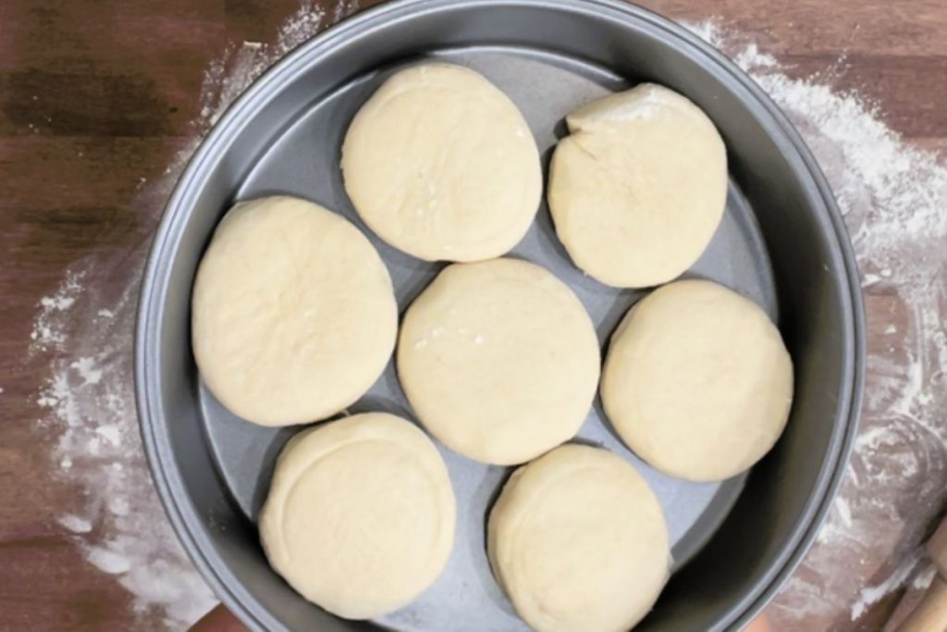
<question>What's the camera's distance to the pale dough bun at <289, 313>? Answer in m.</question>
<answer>0.463m</answer>
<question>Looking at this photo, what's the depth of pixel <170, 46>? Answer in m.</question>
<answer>0.499m</answer>
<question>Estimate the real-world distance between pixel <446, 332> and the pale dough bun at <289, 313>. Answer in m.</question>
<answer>0.053m</answer>
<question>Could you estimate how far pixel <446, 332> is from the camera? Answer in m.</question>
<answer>0.473m</answer>
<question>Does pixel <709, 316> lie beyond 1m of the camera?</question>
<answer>no</answer>
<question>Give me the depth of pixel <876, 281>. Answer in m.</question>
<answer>0.519m</answer>
